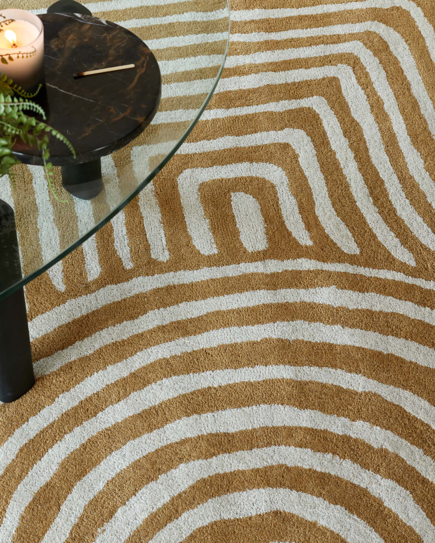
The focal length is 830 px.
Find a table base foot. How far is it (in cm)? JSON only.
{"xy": [83, 179], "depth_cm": 124.7}
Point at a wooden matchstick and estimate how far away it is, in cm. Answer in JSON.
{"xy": [103, 70], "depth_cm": 134.0}
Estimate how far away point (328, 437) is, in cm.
147.4
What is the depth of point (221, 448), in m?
1.46
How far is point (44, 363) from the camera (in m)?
1.53
